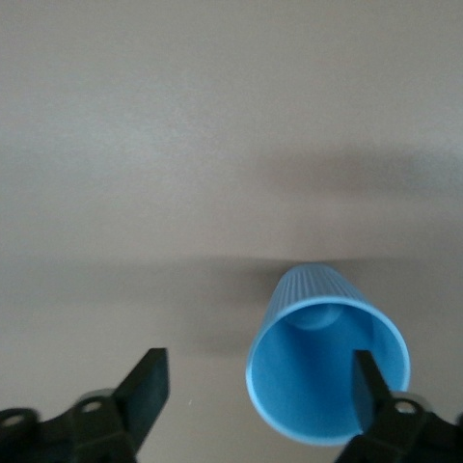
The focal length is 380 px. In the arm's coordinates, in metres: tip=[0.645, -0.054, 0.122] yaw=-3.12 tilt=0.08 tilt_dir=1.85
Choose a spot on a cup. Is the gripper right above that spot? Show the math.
Cup: at (328, 370)
Where the gripper would land: (260, 362)
Error right in the picture ~ 0.039 m
Error up in the picture ~ -0.034 m
Picture right, in the arm's axes = (cos(yaw), sin(yaw)) = (cos(-3.12), sin(-3.12)) = (-1.000, -0.022)
Picture up, in the arm's axes = (-sin(yaw), cos(yaw)) = (0.022, -1.000)
Move = error right * picture right + error up * picture up = 0.039 * (-1.000, -0.022) + (-0.034) * (0.022, -1.000) = (-0.040, 0.033) m
New position = tip + move = (0.645, -0.054) + (-0.040, 0.033) = (0.605, -0.021) m
Distance to move = sqrt((-0.040)**2 + 0.033**2) = 0.052 m
Lined up (within 0.02 m)? 0.052 >= 0.02, so no
